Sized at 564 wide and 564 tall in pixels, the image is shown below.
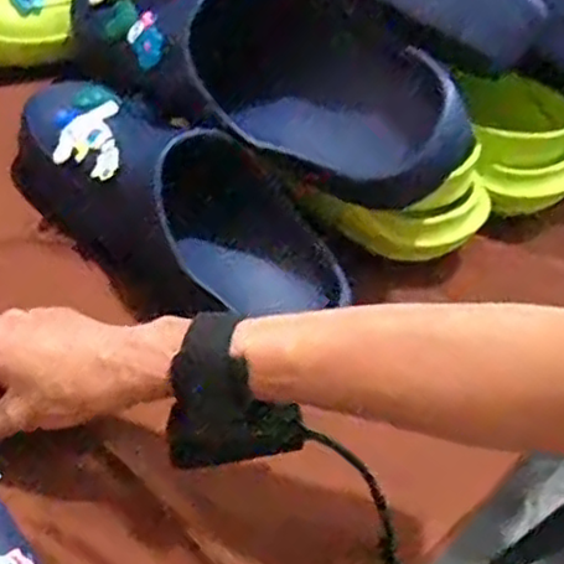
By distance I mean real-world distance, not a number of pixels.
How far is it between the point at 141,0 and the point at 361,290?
25.8 cm

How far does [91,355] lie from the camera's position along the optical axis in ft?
1.25

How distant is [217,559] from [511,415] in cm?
17.3

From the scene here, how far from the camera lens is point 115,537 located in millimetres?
410

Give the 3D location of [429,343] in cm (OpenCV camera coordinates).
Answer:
(5.9, 2.6, 34.2)

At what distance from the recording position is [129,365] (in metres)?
0.38

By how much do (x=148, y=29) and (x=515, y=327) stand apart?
1.054ft

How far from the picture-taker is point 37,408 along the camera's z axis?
392mm

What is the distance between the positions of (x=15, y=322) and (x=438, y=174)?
27.7cm

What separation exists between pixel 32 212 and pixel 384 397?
306mm

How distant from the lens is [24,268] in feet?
1.71

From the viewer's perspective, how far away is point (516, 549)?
1088mm

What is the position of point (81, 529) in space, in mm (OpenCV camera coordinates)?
(-106, 132, 408)

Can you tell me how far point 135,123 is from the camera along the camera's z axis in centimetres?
51.4

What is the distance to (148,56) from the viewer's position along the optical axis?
1.697ft

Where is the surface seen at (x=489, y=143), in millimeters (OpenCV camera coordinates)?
(136, -91, 581)

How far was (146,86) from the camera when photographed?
0.53 m
